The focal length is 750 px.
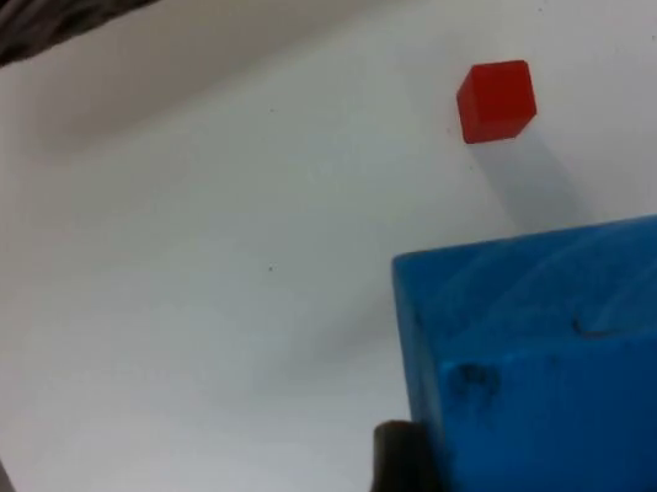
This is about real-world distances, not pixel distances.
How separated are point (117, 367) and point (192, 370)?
3.5cm

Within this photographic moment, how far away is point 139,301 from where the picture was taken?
0.353m

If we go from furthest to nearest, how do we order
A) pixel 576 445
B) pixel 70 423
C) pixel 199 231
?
pixel 199 231
pixel 70 423
pixel 576 445

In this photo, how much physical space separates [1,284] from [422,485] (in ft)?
0.998

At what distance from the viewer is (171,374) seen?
34.6 cm

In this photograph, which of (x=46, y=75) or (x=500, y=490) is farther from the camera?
(x=46, y=75)

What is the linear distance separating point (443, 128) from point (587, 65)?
8.5cm

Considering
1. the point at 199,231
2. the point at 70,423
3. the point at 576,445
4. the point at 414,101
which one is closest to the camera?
the point at 576,445

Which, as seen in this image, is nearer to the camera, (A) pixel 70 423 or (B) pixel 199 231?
(A) pixel 70 423

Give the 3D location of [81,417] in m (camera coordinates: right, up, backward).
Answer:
(-0.113, -0.078, -0.338)

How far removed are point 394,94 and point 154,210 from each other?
136mm

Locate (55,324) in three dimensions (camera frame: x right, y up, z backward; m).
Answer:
(-0.127, -0.037, -0.347)

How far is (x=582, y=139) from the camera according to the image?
39.3cm

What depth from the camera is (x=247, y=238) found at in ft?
1.197

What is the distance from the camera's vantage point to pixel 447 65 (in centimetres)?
39.6

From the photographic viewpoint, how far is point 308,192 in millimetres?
373

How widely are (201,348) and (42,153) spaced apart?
0.124 meters

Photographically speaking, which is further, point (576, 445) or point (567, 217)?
point (567, 217)

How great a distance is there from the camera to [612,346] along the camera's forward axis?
0.282 ft

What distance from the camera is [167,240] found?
0.361 metres

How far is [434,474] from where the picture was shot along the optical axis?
0.097 meters

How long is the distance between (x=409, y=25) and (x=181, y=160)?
139mm

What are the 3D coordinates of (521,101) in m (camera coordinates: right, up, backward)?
(0.091, 0.068, -0.363)
